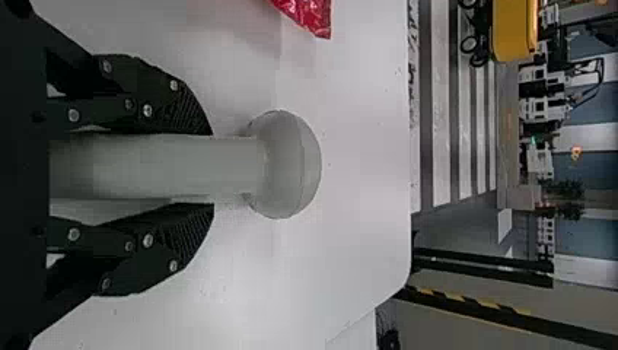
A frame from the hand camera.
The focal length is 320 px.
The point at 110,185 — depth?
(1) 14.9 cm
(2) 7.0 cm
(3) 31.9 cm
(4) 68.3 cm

1

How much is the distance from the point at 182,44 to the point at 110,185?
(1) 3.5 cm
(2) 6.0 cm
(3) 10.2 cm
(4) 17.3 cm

3

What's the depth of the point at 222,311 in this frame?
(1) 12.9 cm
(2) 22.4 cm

2

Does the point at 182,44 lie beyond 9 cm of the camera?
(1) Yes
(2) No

1

